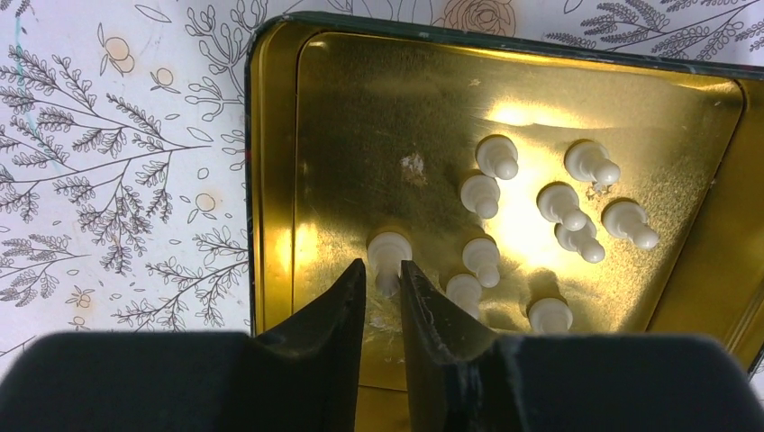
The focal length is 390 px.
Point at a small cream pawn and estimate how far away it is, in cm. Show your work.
Location: (624, 218)
Endpoints: (606, 211), (659, 235)
Apparent size = sqrt((659 - 606)^2 + (235 - 211)^2) = 58 px
Real size: about 2.3 cm
Distance = focal length * real size / apparent size = 390 * 2.3 / 58 = 15.5 cm
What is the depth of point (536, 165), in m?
0.157
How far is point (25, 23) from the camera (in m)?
0.153
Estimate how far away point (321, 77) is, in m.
0.150
